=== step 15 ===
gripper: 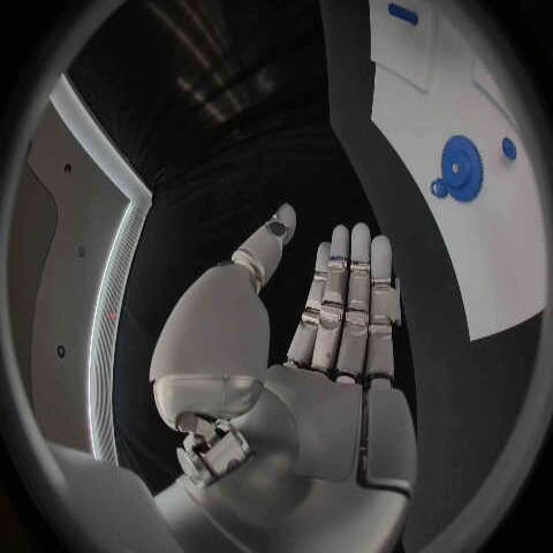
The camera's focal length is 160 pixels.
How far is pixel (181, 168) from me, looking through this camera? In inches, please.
43.3
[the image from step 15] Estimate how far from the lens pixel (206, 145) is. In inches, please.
39.7
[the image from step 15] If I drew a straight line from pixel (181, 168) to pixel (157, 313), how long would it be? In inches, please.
38.9
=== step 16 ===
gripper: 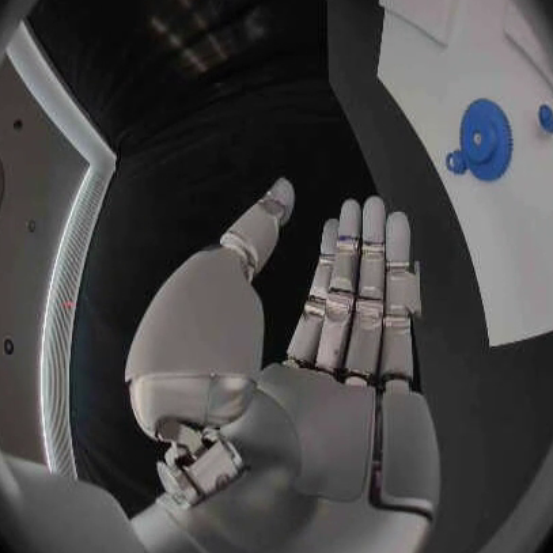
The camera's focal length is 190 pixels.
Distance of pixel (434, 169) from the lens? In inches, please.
7.1
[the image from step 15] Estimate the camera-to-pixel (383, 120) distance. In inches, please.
8.5
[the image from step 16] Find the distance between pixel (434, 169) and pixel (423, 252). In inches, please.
4.5
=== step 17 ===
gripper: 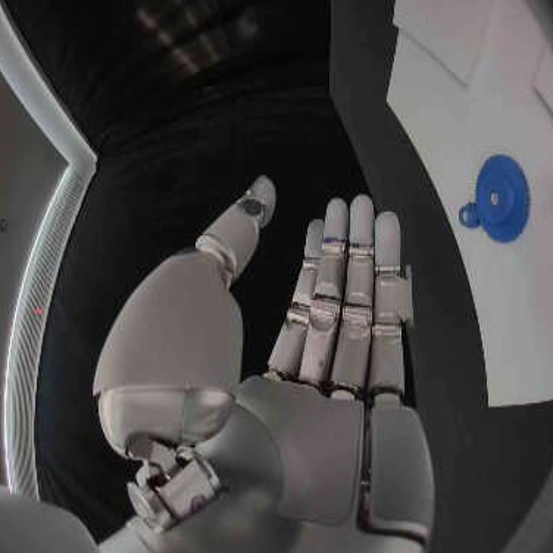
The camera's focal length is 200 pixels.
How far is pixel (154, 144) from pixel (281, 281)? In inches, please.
40.5
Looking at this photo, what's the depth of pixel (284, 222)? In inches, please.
28.5
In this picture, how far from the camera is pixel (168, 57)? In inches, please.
27.9
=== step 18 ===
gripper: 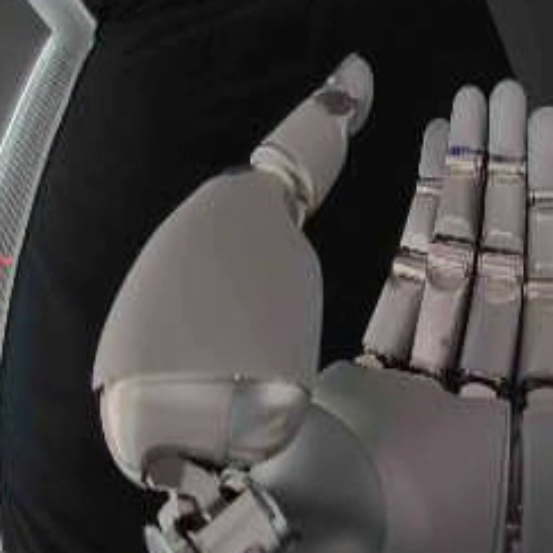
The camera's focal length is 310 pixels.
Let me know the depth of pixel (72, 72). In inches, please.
46.4
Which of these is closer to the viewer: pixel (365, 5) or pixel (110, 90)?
pixel (365, 5)
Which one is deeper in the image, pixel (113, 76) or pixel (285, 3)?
pixel (113, 76)
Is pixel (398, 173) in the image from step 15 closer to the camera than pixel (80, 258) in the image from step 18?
Yep.
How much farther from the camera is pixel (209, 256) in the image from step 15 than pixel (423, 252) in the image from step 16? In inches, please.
21.5
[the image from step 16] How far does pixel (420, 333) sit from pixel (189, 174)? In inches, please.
41.1
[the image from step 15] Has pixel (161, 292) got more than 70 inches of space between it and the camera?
Nope.
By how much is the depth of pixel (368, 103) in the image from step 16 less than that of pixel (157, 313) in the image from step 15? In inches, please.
18.7
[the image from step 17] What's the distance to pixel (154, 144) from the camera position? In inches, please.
37.9
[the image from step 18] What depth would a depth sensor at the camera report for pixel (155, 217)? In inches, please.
33.8
